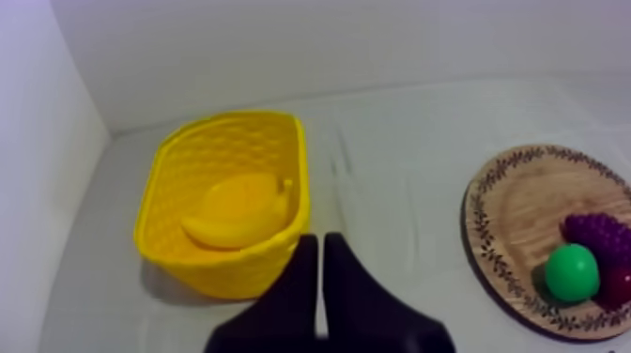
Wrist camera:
1. From the camera's point of view, which is nearer: pixel (176,172) or pixel (414,144)?
Pixel (176,172).
2. From where this photo was taken, how far away is the yellow basket at pixel (171,183)?
44.9 cm.
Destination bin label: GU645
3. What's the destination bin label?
GU645
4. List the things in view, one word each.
basket, banana, board, grapes, gripper
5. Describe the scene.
A yellow basket holding a yellow, fruit-like item sits on a pale surface. To the right is a round wooden board with a patterned rim, holding a green rounded item, a purple bunch of grapes and a red item. Dark gripper fingers show at the bottom edge.
6. In this picture, how far from the camera is pixel (367,72)?
66.0 cm.
7. For the point at pixel (572,272) and the board at pixel (526,197), which is farther from the camera?
The board.
